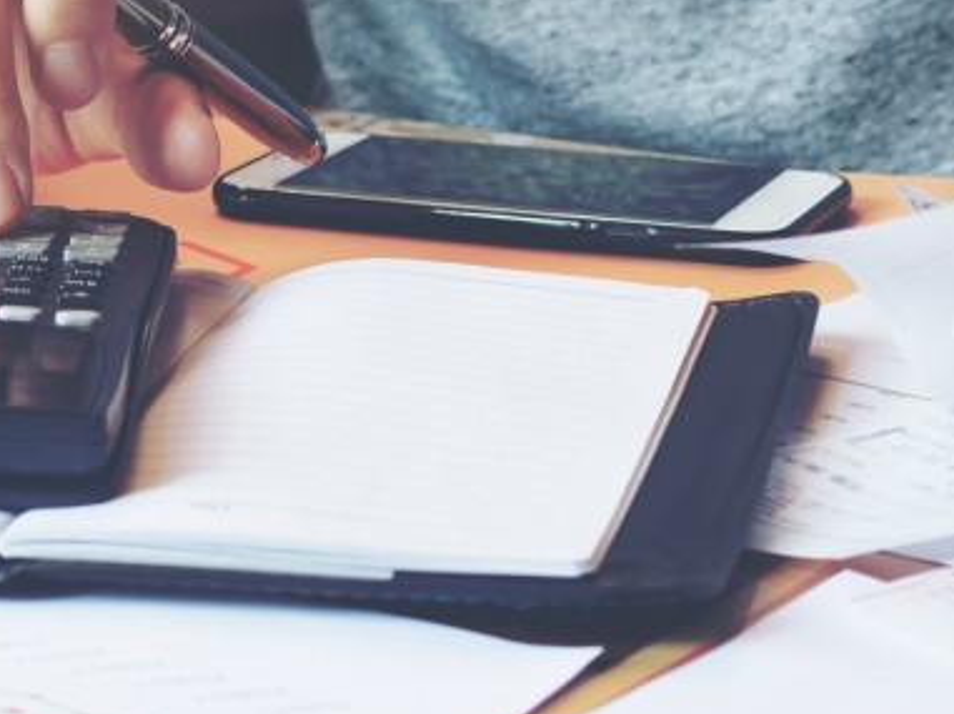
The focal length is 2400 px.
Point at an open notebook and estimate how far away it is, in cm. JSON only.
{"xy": [291, 452], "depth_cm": 38.9}
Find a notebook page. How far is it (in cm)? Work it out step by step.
Location: (396, 427)
Endpoints: (6, 532), (682, 367)
Span in the image = √((682 − 6)² + (532 − 367)²) = 696 px
Actual span ≈ 11.6 cm
Depth = focal length × actual span / span in the image = 2400 × 11.6 / 696 = 40.0 cm
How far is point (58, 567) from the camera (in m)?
0.366
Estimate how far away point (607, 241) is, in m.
0.545
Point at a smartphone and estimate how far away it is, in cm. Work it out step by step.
Location: (529, 194)
Endpoints: (219, 184), (845, 204)
Span in the image = √((845 − 219)² + (204 − 184)²) = 626 px
Actual span ≈ 14.9 cm
Depth = focal length × actual span / span in the image = 2400 × 14.9 / 626 = 57.1 cm
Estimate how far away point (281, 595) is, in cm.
36.9
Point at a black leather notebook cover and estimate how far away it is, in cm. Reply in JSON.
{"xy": [637, 564], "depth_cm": 36.3}
